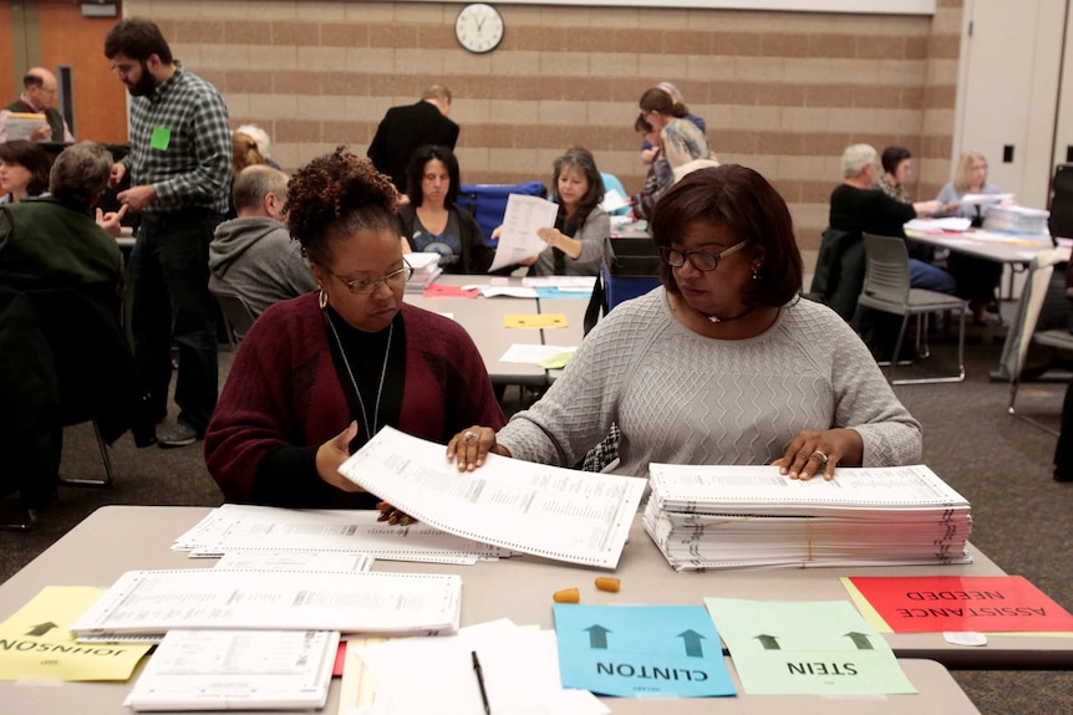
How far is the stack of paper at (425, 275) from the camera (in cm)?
421.9
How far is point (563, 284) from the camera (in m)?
4.496
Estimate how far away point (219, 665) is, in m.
1.192
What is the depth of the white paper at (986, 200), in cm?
714.1
